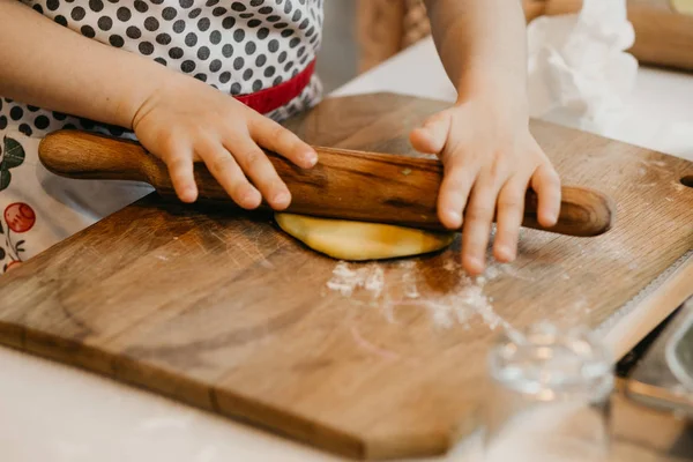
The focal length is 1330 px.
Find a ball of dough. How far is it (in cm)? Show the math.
Location: (360, 238)
Edges: (280, 226), (451, 243)
Apparent span = √((451 - 280)² + (243 - 226)²) = 172 px
True span ≈ 10.9 cm
Depth = focal length · true span / apparent span = 1330 · 10.9 / 172 = 84.3 cm
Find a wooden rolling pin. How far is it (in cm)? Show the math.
Location: (315, 186)
Edges: (38, 149), (611, 214)
Apparent span = √((611 - 38)² + (214 - 149)²) = 577 px
True span ≈ 37.1 cm
Depth = focal length · true span / apparent span = 1330 · 37.1 / 577 = 85.5 cm
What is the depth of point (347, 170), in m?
0.856
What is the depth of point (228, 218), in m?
0.889
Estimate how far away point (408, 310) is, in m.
0.784
